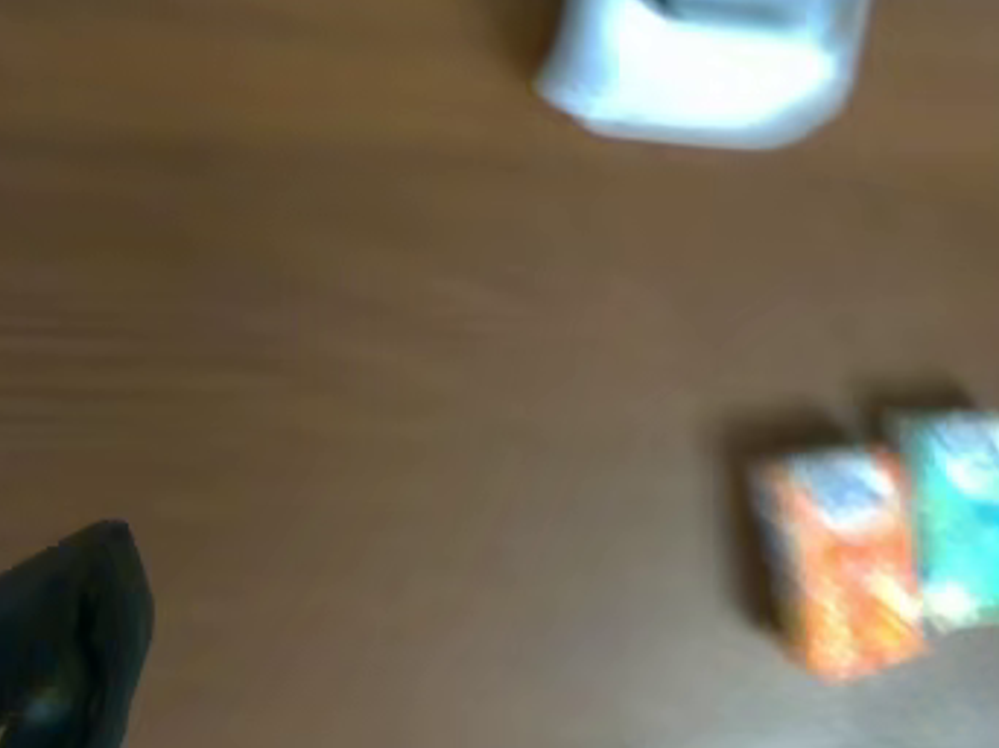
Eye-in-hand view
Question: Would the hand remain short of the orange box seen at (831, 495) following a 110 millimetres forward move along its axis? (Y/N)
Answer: Y.

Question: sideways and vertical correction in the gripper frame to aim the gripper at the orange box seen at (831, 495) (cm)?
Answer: The sideways and vertical offset from the gripper's axis to the orange box seen at (831, 495) is 7.7 centimetres to the right and 17.0 centimetres down.

